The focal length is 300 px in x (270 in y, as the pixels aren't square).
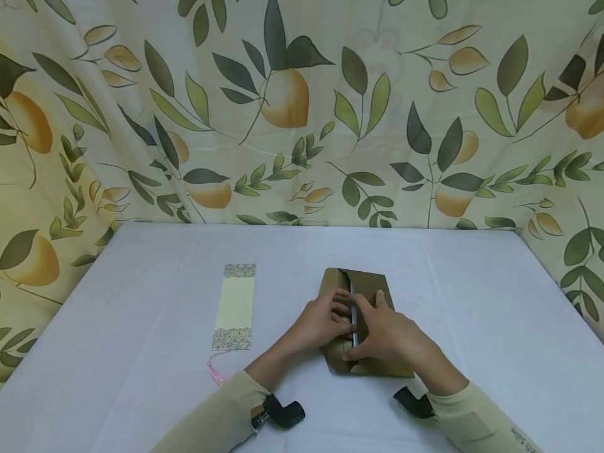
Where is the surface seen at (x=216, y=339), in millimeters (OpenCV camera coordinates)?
(-153, 224, 532)

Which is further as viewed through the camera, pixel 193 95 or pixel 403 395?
pixel 193 95

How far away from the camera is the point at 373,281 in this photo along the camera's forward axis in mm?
611

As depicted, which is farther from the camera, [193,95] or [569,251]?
[569,251]

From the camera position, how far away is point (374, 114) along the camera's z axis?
551mm

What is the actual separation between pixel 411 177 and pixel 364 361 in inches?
16.24

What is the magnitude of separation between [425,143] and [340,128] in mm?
167

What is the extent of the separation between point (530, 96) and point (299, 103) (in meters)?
0.374

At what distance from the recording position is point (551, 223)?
0.632 metres

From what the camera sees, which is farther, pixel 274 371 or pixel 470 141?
pixel 470 141

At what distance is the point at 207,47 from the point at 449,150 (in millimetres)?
488

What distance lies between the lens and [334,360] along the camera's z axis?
0.505 meters

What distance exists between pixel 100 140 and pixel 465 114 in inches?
28.05

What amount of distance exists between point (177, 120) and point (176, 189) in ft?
0.626

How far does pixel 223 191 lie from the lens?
2.275 feet

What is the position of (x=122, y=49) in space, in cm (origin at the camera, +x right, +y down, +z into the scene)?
(-30.4, -33.3, 49.6)

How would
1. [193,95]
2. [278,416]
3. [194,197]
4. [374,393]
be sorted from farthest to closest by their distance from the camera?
[194,197], [193,95], [374,393], [278,416]

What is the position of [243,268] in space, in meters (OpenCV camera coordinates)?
(-0.131, 0.103, 0.662)

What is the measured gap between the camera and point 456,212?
72.0cm

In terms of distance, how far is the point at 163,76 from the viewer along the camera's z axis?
49.4 cm

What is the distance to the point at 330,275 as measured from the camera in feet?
1.971

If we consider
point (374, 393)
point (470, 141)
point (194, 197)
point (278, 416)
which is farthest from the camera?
point (194, 197)

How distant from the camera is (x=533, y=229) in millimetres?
698
